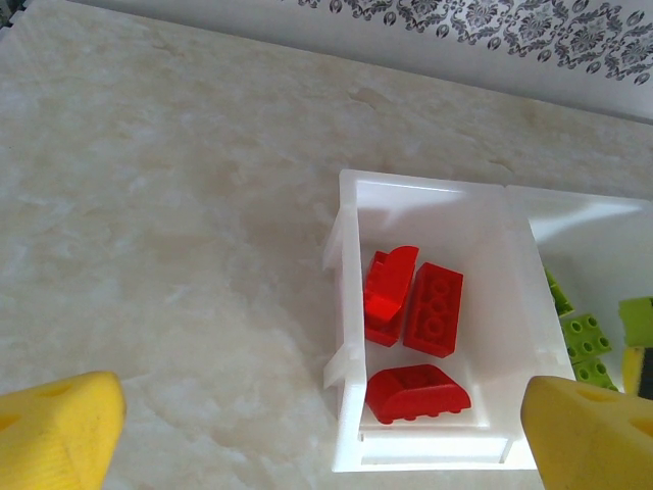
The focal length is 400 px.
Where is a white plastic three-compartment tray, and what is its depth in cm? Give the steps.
Pixel: (486, 232)
Opposite edges: (488, 185), (488, 468)
Size in the image = 468 − 185 = 283 px
Actual size ≈ 18.2 cm
Depth = focal length × actual size / size in the image = 400 × 18.2 / 283 = 25.7 cm
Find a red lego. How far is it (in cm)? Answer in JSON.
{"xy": [411, 392], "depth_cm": 24.9}
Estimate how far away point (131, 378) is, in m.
0.26
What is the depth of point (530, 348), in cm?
23.1
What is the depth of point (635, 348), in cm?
21.9
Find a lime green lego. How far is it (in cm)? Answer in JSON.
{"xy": [590, 372], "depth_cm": 28.8}
